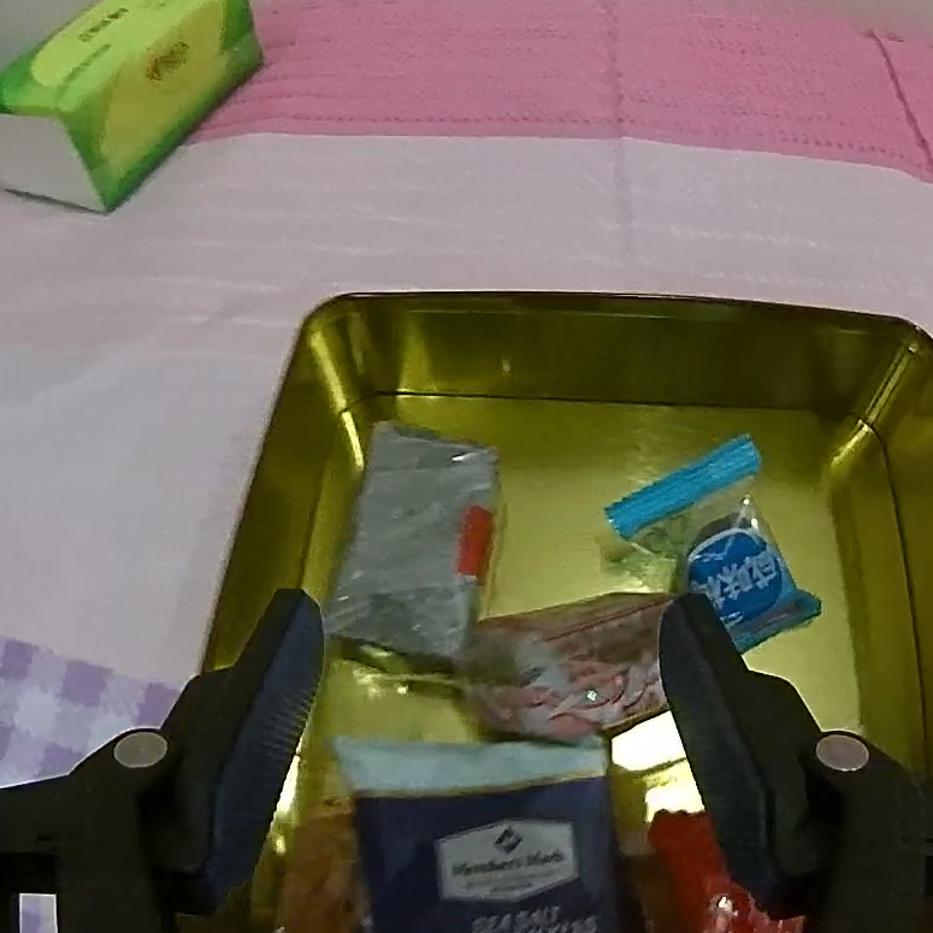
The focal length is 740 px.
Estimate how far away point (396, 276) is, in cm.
26.6
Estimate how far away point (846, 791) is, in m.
0.07
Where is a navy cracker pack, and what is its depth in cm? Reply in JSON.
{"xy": [497, 874], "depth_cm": 12.9}
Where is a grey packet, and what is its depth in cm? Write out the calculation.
Pixel: (413, 549)
Edges: (350, 527), (488, 564)
Size in the image = √((488 - 350)² + (564 - 527)²) = 143 px
True size ≈ 3.5 cm
Depth = focal length × true size / size in the image = 740 × 3.5 / 143 = 18.1 cm
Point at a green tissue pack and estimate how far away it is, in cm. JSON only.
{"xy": [124, 86], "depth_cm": 28.4}
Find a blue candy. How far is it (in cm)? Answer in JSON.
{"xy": [732, 567], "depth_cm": 17.0}
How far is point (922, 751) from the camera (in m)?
0.16
